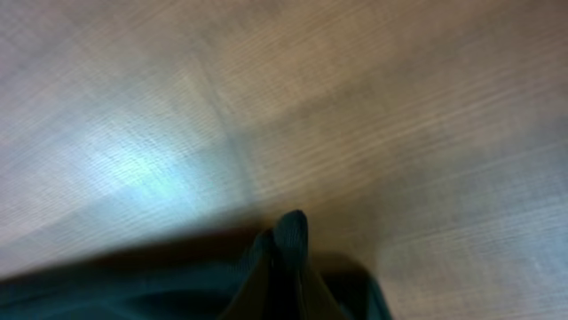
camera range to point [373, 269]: 14.9 centimeters
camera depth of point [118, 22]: 16.3 centimeters
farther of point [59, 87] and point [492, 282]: Point [59, 87]
